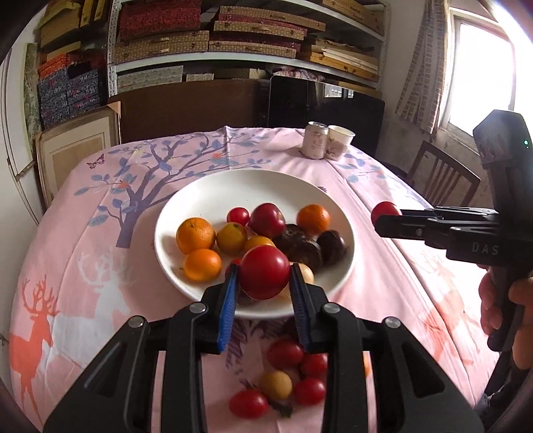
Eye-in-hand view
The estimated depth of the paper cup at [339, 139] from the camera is 0.48m.
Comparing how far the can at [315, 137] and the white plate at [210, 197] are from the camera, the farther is the can.
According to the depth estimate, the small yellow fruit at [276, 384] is 0.13m from the camera.
